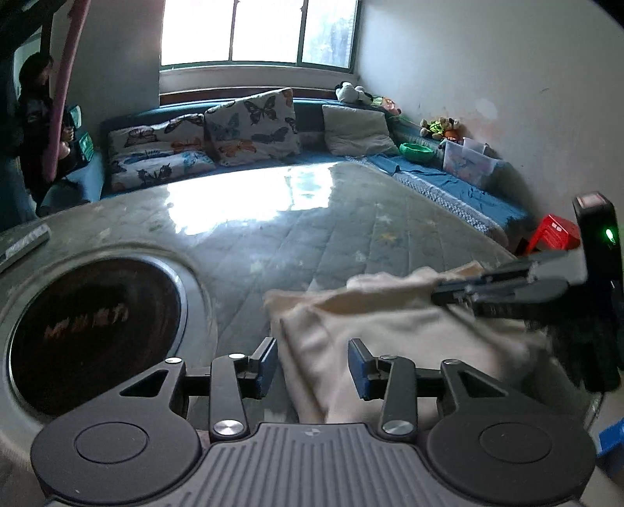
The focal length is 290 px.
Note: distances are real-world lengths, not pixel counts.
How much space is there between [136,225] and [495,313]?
44.4 cm

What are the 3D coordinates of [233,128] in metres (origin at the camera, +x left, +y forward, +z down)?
(0.503, 1.562, -0.895)

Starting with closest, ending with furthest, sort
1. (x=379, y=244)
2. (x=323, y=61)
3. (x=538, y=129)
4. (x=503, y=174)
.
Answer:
(x=379, y=244), (x=538, y=129), (x=503, y=174), (x=323, y=61)

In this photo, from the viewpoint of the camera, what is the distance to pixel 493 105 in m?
1.51

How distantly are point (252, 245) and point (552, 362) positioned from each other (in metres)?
0.38

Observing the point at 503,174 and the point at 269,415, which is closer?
the point at 269,415

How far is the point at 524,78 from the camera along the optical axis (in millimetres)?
1202

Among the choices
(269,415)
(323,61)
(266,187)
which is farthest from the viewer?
(323,61)

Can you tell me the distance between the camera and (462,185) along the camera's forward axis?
1672 mm

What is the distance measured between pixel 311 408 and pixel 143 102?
1971mm

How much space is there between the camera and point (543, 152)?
1325 mm

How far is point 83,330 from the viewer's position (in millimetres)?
206

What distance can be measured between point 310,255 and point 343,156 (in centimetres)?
177.2

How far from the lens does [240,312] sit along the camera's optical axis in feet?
0.83

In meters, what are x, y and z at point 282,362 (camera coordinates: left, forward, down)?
(0.024, 0.206, 0.065)

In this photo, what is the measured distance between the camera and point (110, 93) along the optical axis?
116.0 cm

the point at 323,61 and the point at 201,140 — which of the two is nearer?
the point at 201,140

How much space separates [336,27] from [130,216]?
120.52 inches

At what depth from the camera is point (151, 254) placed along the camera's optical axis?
31.2 centimetres

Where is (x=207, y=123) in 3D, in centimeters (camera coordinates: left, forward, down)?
(64.9, 148.2, -91.5)

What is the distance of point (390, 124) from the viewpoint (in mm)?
2165

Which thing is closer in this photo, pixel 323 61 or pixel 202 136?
pixel 202 136

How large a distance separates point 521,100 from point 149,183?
7.694 feet
